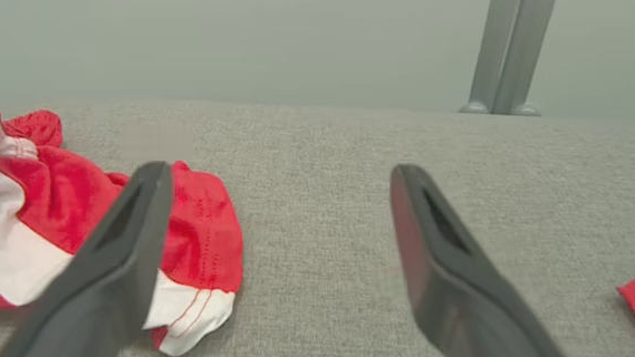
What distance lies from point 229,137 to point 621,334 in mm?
242

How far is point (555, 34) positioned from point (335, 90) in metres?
0.27

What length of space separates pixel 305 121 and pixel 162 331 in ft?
0.71

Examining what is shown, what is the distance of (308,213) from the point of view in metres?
0.29

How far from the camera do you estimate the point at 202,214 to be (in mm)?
269

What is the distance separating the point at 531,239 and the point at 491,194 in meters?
0.04

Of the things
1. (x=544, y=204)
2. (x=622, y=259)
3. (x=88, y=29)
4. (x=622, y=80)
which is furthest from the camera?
(x=622, y=80)

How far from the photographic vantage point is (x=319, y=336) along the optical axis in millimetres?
229

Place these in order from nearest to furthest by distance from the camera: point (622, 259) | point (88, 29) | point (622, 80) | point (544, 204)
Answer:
point (622, 259) → point (544, 204) → point (88, 29) → point (622, 80)

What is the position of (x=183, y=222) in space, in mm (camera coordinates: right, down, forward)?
(-63, 21, 251)

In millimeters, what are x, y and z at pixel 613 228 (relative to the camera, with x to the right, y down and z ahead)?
(154, 26, 301)

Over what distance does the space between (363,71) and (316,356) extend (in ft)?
1.74

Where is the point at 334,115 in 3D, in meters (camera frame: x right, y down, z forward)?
(0.011, -0.047, 0.407)

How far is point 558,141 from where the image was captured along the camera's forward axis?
1.275 feet

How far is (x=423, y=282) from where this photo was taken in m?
0.09

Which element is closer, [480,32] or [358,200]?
[358,200]

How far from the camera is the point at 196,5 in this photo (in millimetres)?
654

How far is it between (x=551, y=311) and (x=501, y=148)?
14.8cm

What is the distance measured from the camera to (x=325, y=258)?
10.49 inches

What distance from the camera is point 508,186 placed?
0.33 metres

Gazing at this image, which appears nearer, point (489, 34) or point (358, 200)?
point (358, 200)

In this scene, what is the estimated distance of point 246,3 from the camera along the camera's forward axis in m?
0.65

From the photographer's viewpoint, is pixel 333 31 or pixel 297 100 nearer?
pixel 333 31
